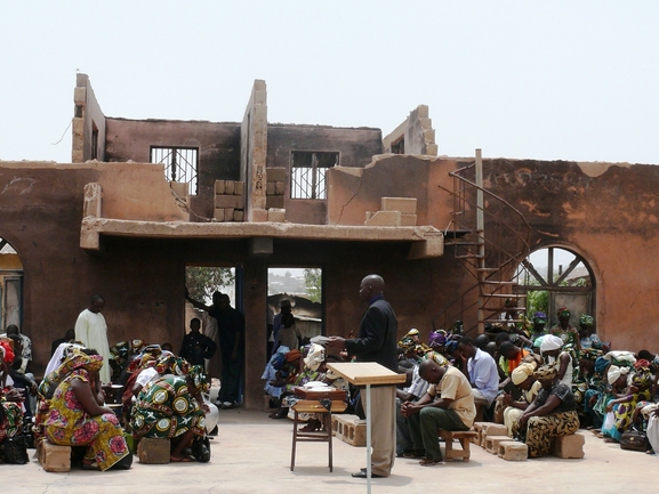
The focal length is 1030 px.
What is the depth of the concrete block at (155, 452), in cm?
975.8
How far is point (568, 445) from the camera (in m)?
10.406
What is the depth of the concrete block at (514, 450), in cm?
1010.9
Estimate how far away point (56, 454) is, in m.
9.211
